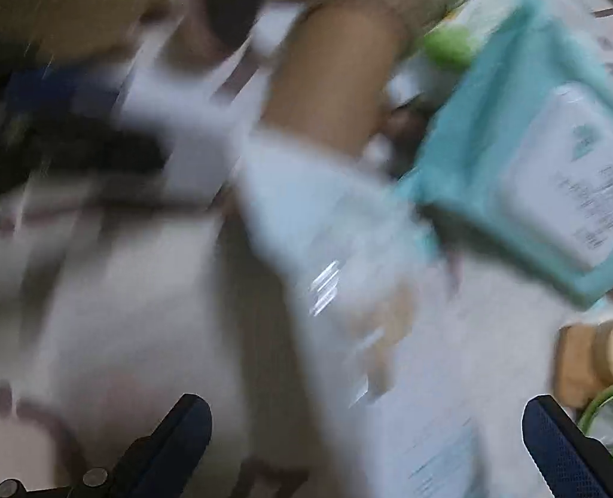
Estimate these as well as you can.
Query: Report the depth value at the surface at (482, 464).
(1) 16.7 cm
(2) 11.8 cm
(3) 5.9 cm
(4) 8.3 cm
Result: (2) 11.8 cm
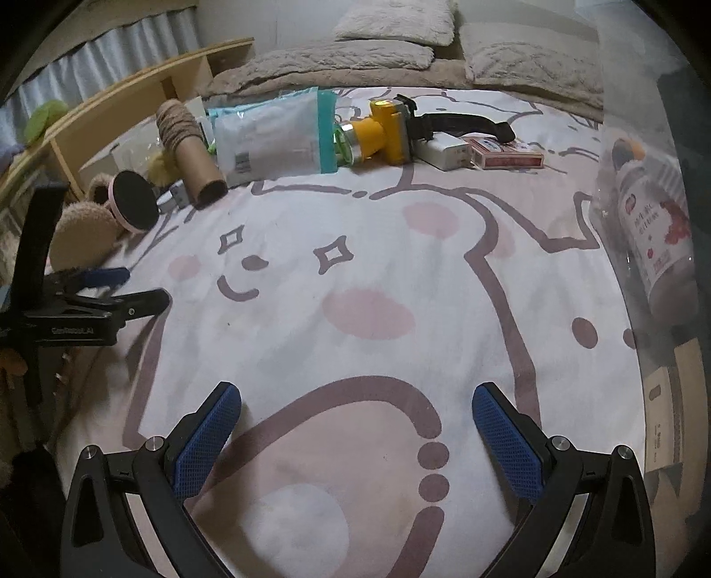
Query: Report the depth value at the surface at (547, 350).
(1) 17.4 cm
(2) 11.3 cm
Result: (2) 11.3 cm
